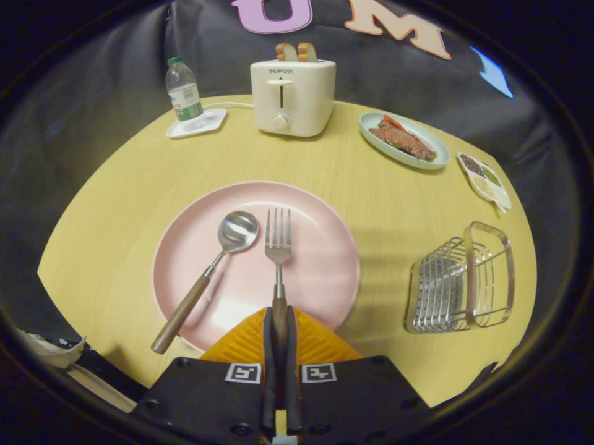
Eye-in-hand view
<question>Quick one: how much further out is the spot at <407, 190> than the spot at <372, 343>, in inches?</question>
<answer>4.9 in</answer>
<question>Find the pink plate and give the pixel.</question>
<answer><316, 272></answer>
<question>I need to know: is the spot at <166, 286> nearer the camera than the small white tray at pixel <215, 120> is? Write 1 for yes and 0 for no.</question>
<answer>1</answer>
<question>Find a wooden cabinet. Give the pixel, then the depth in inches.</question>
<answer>wooden cabinet not visible</answer>
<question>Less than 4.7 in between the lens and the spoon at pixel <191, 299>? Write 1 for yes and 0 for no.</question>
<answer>0</answer>
